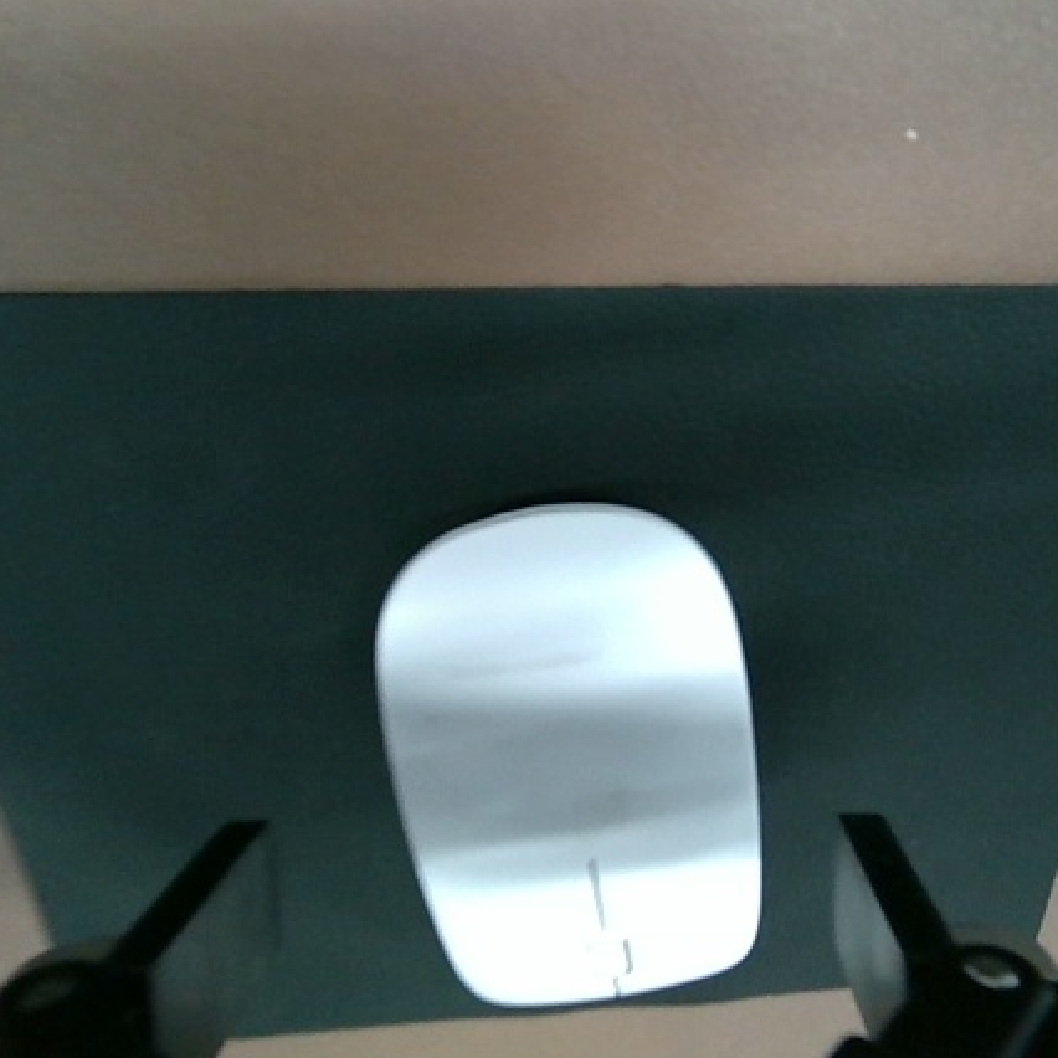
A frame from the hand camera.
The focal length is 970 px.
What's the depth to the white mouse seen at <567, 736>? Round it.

Around 15 centimeters.

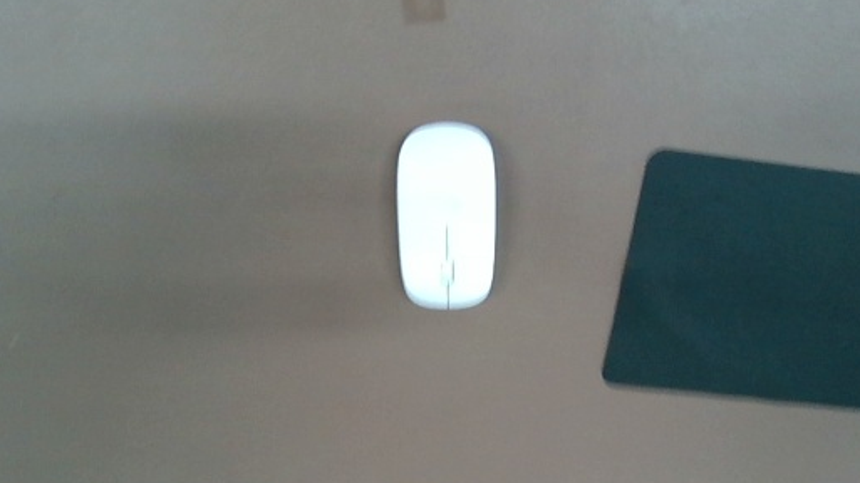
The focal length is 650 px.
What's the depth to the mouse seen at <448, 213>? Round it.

Around 39 centimeters.

